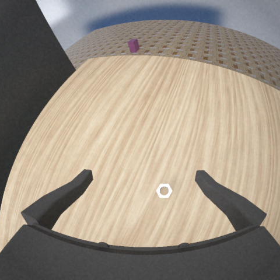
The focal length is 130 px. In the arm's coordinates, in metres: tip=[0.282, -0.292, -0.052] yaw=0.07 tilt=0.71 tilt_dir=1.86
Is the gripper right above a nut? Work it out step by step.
Nut: at (164, 185)
Going straight down, the gripper lands at: (148, 181)
Error right in the image ≈ 0.020 m
Error up in the image ≈ -0.006 m
Image right, in the arm's axes = (cos(yaw), sin(yaw)) = (cos(0.07), sin(0.07)) = (0.998, 0.070)
Image up, in the arm's axes = (-sin(yaw), cos(yaw)) = (-0.070, 0.998)
Move = error right * image right + error up * image up = 0.020 * (0.998, 0.070) + (-0.006) * (-0.070, 0.998) = (0.020, -0.005) m
New position = tip + move = (0.282, -0.292) + (0.020, -0.005) = (0.302, -0.297) m
Distance to move = sqrt(0.020^2 + (-0.005)^2) = 0.021 m
Lined up (within 0.02 m)? 0.021 >= 0.02, so no
